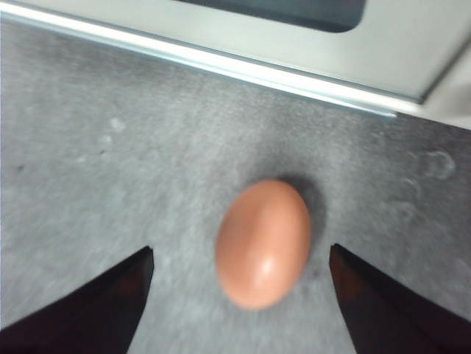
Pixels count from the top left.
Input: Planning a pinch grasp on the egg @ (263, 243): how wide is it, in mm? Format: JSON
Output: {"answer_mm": 43}
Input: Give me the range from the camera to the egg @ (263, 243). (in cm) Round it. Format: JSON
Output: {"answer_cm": 15}
